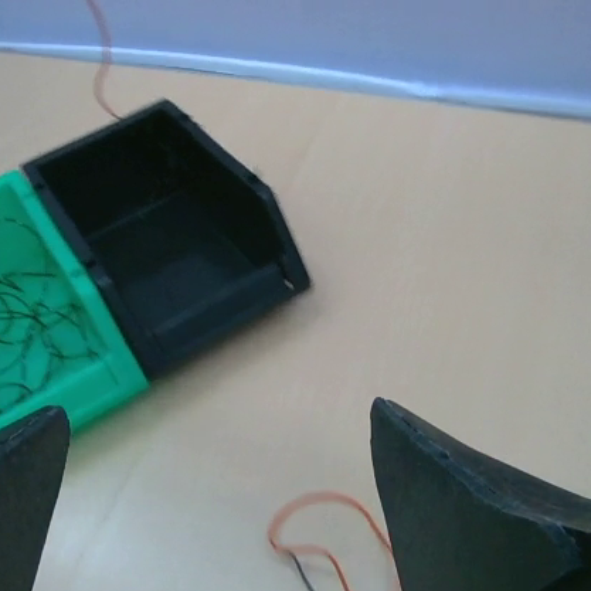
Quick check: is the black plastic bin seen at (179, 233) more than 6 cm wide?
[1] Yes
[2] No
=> 1
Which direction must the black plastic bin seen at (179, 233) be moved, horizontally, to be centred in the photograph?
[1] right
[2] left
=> 1
